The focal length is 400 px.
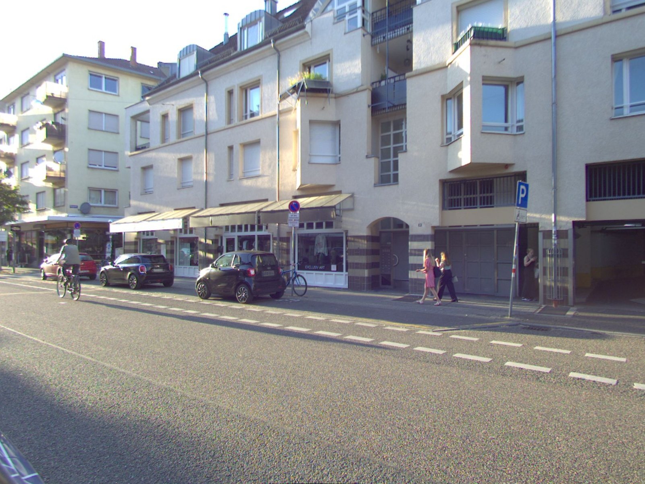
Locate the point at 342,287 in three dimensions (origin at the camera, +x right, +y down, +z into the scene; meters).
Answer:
(0.78, 1.73, 15.78)

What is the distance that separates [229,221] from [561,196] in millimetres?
12322

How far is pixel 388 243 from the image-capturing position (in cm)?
1658

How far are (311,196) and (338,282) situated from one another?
144 inches

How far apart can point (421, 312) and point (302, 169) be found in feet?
24.8

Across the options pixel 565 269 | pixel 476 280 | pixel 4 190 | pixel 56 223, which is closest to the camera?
pixel 565 269

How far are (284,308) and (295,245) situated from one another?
614 cm

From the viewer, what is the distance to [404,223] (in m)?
17.3

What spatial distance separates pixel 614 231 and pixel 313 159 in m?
14.7

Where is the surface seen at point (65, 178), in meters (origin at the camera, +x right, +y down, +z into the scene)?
(-20.29, -4.81, 31.35)

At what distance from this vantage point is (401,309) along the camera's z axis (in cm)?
1109

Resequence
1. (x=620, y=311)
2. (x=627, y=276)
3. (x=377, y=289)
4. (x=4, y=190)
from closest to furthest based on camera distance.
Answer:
1. (x=620, y=311)
2. (x=377, y=289)
3. (x=627, y=276)
4. (x=4, y=190)

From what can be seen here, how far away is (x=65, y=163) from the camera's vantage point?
3147cm

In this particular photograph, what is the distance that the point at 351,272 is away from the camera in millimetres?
15243

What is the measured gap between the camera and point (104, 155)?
33014 millimetres

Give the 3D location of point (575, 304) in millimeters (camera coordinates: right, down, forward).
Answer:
(6849, 1644, 10991)

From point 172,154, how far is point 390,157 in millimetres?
12646

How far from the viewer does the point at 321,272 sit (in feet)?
53.8

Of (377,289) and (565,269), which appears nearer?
(565,269)

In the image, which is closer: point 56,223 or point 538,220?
point 538,220

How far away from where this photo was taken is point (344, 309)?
435 inches

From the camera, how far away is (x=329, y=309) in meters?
11.1

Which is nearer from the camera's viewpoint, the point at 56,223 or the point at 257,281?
the point at 257,281
